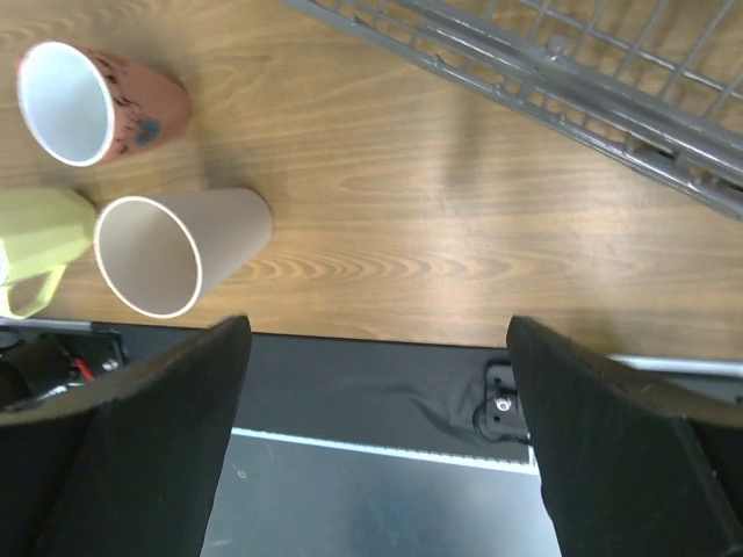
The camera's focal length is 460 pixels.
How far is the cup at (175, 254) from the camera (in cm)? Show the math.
Physical span ≈ 12.5 cm
Opposite edges: (98, 261), (262, 247)
Apparent span = √((262 − 98)² + (261 − 247)²) = 165 px
Distance = focal length × physical span / apparent span = 460 × 12.5 / 165 = 34.8 cm
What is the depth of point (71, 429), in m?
0.07
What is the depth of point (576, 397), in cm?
9.9
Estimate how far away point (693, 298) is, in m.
0.34
